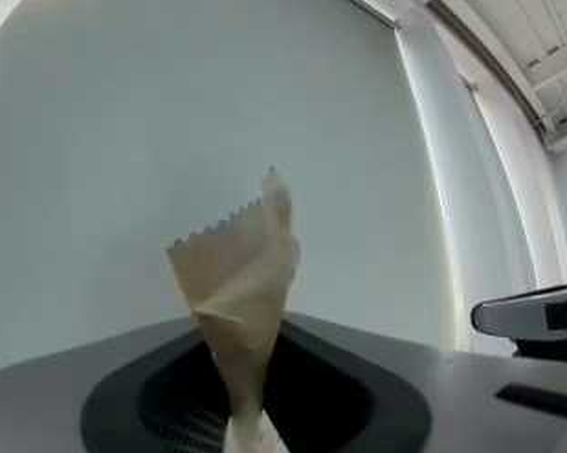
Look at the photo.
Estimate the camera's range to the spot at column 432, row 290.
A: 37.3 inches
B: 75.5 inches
A
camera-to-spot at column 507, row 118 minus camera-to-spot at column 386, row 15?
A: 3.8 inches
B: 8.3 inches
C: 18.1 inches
C
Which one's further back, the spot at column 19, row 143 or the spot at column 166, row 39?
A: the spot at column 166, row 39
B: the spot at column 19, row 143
A
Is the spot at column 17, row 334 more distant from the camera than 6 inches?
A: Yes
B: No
A
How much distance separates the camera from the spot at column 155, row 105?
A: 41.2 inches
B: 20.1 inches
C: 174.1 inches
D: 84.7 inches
B
